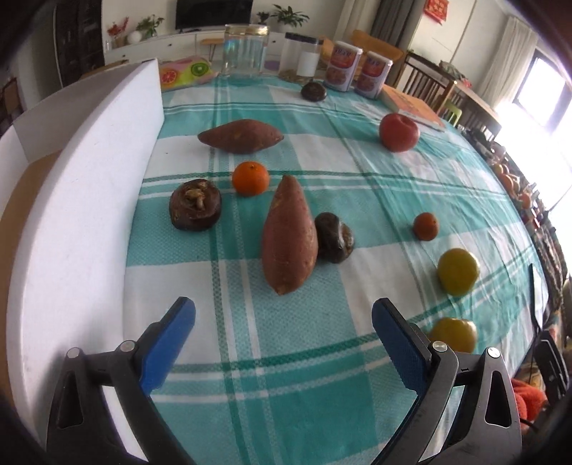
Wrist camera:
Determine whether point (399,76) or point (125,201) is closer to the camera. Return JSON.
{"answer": "point (125,201)"}
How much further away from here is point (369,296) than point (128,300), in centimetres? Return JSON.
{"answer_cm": 4}
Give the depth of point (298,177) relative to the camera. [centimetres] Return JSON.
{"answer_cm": 23}
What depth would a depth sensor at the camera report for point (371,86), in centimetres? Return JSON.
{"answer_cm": 41}
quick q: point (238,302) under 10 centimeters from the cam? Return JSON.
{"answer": false}
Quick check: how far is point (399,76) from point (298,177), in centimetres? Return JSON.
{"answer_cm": 248}
